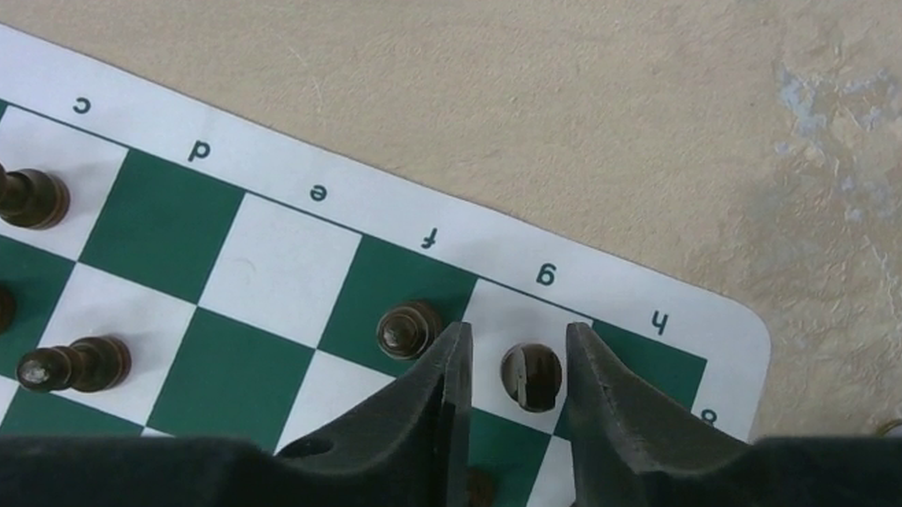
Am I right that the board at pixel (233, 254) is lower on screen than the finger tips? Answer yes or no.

No.

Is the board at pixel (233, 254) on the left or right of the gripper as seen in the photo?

left

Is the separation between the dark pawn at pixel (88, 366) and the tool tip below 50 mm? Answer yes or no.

No.

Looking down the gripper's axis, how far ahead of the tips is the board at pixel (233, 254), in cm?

3.2

